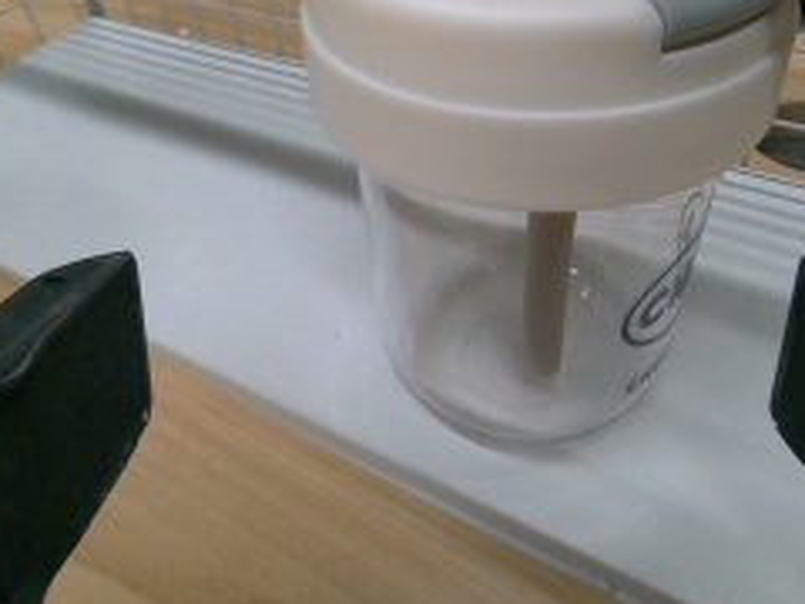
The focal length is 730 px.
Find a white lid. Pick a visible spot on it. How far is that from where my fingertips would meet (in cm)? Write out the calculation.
Where the fingertips would meet: pixel (459, 307), depth ~ 11.2 cm
White lid: pixel (551, 5), depth ~ 9.4 cm
Forward = object depth - fingertip depth = 9.4 - 11.2 = -1.8 cm
Right of the fingertips ~ 1.1 cm
Down from the fingertips ~ -4.0 cm
Total distance = sqrt(forward**2 + right**2 + down**2) = sqrt((-1.8)**2 + 1.1**2 + (-4.0)**2) = 4.5 cm
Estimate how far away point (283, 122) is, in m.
0.29
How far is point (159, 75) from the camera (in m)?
0.33
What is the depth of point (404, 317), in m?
0.16
